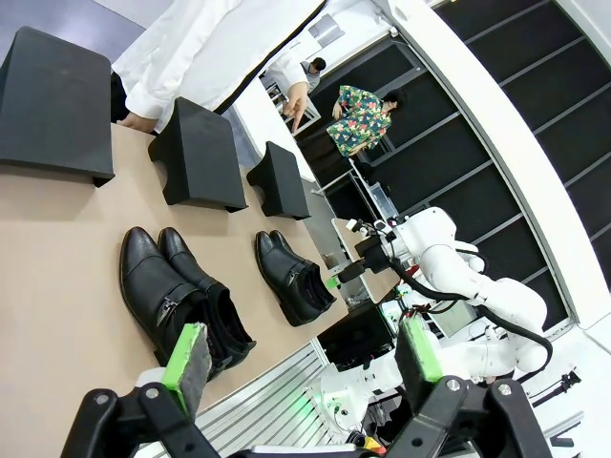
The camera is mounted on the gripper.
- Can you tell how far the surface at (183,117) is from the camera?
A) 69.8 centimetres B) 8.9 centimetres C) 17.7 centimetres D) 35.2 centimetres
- A
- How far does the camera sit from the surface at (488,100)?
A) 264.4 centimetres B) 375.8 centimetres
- B
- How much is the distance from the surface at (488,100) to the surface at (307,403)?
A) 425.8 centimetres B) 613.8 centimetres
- A
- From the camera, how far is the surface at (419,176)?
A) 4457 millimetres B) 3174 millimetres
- A
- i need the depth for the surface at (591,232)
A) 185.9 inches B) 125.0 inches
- B
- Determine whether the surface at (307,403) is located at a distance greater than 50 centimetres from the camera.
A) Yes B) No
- A
